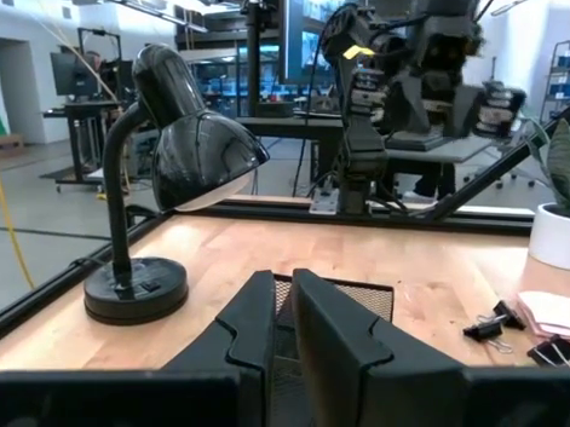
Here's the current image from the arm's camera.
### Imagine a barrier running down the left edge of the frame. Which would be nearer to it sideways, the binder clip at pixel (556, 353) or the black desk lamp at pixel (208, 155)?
The black desk lamp

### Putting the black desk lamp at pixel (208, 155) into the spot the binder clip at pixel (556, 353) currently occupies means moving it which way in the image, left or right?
Right

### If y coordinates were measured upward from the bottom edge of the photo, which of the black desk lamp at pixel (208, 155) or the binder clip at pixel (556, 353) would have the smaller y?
The binder clip

